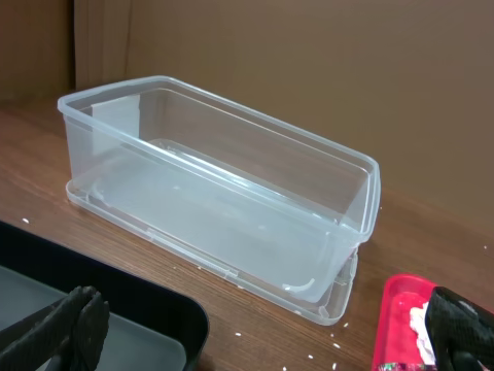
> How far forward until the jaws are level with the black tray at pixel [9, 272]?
0.139 metres
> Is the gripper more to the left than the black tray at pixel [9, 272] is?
no
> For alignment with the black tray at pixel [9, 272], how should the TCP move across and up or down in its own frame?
left: 0.209 metres, down: 0.109 metres
